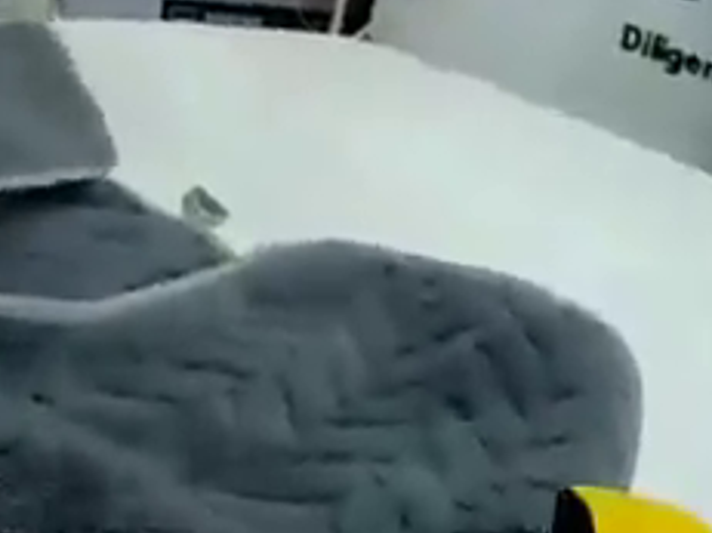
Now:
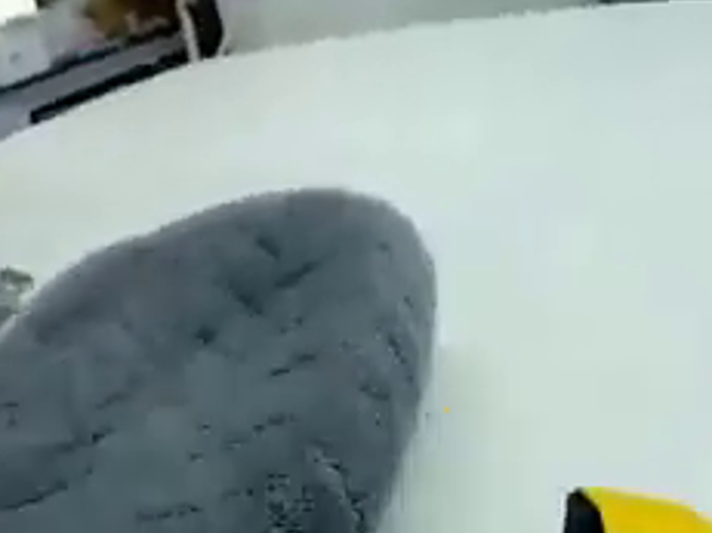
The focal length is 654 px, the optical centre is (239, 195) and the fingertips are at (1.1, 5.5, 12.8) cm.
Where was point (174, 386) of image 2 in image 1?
[426, 444]
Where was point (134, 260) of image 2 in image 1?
[382, 273]
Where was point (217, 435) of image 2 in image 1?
[474, 521]
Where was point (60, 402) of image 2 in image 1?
[283, 393]
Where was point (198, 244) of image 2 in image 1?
[463, 298]
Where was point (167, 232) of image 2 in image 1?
[423, 263]
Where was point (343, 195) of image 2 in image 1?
[603, 322]
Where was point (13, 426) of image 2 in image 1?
[234, 399]
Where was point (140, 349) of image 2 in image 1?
[374, 375]
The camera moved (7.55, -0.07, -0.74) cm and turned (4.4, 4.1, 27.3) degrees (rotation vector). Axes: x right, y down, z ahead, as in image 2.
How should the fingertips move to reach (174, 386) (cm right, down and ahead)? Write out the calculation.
Same point in image 1: (426, 444)
Lens distortion: too large to triangulate
Depth by eye ≈ 15.4 cm
Right of the camera ≈ -1.6 cm
Down from the camera ≈ 4.7 cm
From the fingertips = (right, down, depth) - fingertips = (-1.6, 4.7, 15.4) - (1.1, 5.5, 12.8) = (-2.7, -0.8, 2.6) cm
Between the fingers? no
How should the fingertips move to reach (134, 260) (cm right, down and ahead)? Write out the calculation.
Same point in image 1: (382, 273)
Lens distortion: small
With the camera's turn undone = (382, 273) rotated by (-4.4, -4.1, -27.3) degrees = (368, 258)
Shift in x = 368 - 134 = 234 px
Pixels from centre = 368 - 239 = 129 px
Depth = (focal length * move right - pixels from centre * move ahead) / shift = (654 * 7.55 - 129 * (-0.74)) / 234 = (4937.7 - (-95.46)) / 234 = 5033.16 / 234 = 21.5 cm
Right of the camera = (x - centre x) * depth / focal length = (134 - 239) * 21.5 / 654 = -3.5 cm
Down from the camera = (y - centre y) * depth / focal length = (260 - 195) * 21.5 / 654 = 2.1 cm
From the fingertips = (right, down, depth) - fingertips = (-3.5, 2.1, 21.5) - (1.1, 5.5, 12.8) = (-4.6, -3.4, 8.7) cm
Between the fingers? no
